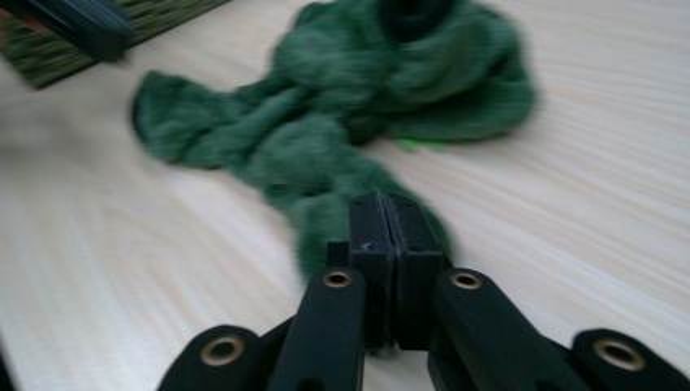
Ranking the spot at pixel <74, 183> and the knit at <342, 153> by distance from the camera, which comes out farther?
spot at pixel <74, 183>
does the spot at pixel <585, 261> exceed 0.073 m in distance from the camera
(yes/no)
yes
